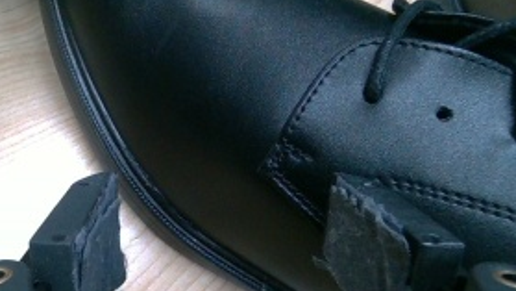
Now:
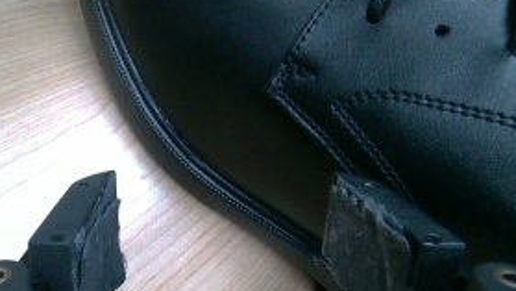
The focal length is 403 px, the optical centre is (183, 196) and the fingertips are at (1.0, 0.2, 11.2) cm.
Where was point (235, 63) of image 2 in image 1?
[226, 138]
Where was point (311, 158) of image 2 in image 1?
[309, 239]
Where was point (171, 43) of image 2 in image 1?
[154, 112]
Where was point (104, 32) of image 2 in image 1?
[81, 94]
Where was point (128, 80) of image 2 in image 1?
[110, 144]
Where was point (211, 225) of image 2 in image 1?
[205, 286]
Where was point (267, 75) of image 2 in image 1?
[261, 153]
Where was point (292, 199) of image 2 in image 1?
[288, 272]
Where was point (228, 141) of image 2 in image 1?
[220, 212]
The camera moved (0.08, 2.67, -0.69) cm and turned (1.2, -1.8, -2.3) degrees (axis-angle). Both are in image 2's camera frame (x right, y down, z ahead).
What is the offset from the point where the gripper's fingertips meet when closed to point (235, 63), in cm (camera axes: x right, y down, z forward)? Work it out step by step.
In image 1: (226, 138)
Lens distortion: small
Without the rotation = (226, 138) rotated by (-1.2, 1.8, 2.3) degrees = (241, 148)
Disparity in y = 148 - 63 = 85 px
Pixels from centre = 148 - 196 = -48 px
Depth = (focal length × move down - pixels from centre × move ahead) / disparity = (403 × 2.67 - (-48) × (-0.69)) / 85 = (1076.01 - 33.12) / 85 = 1042.89 / 85 = 12.3 cm
Right of the camera = (x - centre x) × depth / focal length = (235 - 183) × 12.3 / 403 = 1.6 cm
Down from the camera = (y - centre y) × depth / focal length = (63 - 196) × 12.3 / 403 = -4.1 cm
Offset = (right, down, depth) - fingertips = (1.6, -4.1, 12.3) - (1.0, 0.2, 11.2) = (0.6, -4.3, 1.1) cm
Would the fingertips close on that exact spot? no
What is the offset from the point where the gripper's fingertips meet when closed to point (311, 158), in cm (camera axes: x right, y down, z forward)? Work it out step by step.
In image 1: (309, 239)
Lens distortion: small
Without the rotation = (309, 239) rotated by (-1.2, 1.8, 2.3) degrees = (321, 253)
Disparity in y = 253 - 158 = 95 px
Pixels from centre = 253 - 196 = 57 px
Depth = (focal length × move down - pixels from centre × move ahead) / disparity = (403 × 2.67 - 57 × (-0.69)) / 95 = (1076.01 - (-39.33)) / 95 = 1115.34 / 95 = 11.7 cm
Right of the camera = (x - centre x) × depth / focal length = (311 - 183) × 11.7 / 403 = 3.7 cm
Down from the camera = (y - centre y) × depth / focal length = (158 - 196) × 11.7 / 403 = -1.1 cm
Offset = (right, down, depth) - fingertips = (3.7, -1.1, 11.7) - (1.0, 0.2, 11.2) = (2.7, -1.3, 0.5) cm
Would the fingertips close on that exact spot? maybe
